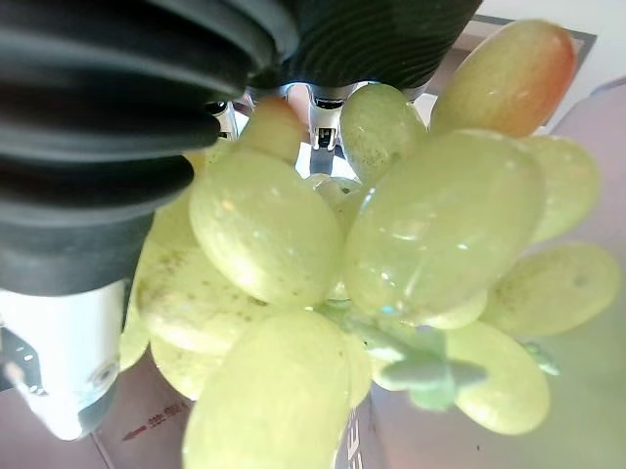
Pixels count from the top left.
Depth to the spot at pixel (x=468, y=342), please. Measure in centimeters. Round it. Approximately 7 cm.
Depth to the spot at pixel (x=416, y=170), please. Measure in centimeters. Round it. Approximately 6 cm.
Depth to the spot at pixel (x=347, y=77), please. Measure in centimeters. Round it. Approximately 7 cm.
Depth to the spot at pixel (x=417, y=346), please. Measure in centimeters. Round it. Approximately 7 cm.
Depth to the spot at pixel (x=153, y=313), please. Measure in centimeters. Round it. Approximately 6 cm.
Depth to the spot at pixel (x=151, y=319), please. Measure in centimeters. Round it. Approximately 6 cm.
